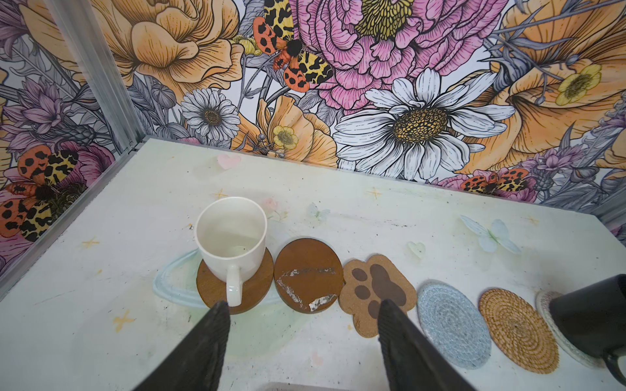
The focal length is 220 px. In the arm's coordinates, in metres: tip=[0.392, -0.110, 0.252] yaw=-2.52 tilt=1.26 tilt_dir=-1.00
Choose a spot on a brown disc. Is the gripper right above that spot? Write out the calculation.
Brown disc: pixel (209, 287)
Going straight down, the gripper lands at: (273, 386)
Offset right in the picture ≈ -0.097 m
Offset up in the picture ≈ 0.098 m
Picture right, in the arm's axes = (cos(yaw), sin(yaw)) = (cos(-2.52), sin(-2.52)) = (-0.813, -0.582)
Picture up, in the arm's axes = (-sin(yaw), cos(yaw)) = (0.582, -0.813)
Move = offset right × picture right + offset up × picture up = -0.097 × (-0.813, -0.582) + 0.098 × (0.582, -0.813) = (0.136, -0.023) m
Goal = tip + move = (0.392, -0.110) + (0.136, -0.023) = (0.528, -0.133) m
Distance to move = √(0.136² + (-0.023)²) = 0.138 m
Lined up (within 0.02 m)? 0.138 ≥ 0.02, so no
